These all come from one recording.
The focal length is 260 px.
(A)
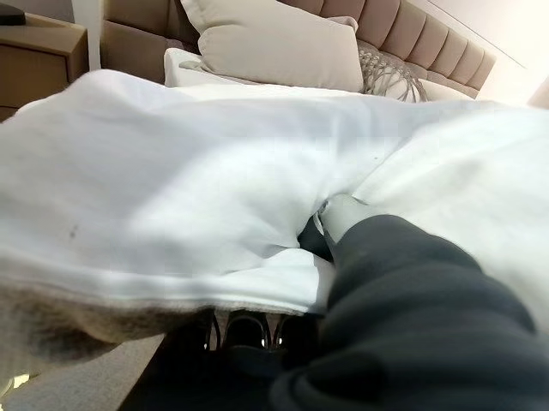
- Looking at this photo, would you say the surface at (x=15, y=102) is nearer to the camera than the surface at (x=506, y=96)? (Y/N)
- Y
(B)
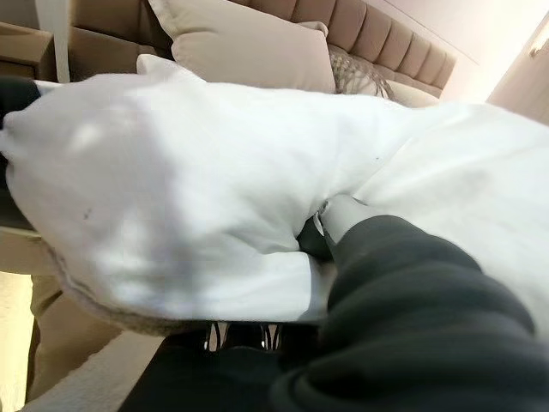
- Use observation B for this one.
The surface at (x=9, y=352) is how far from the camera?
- Around 0.48 m
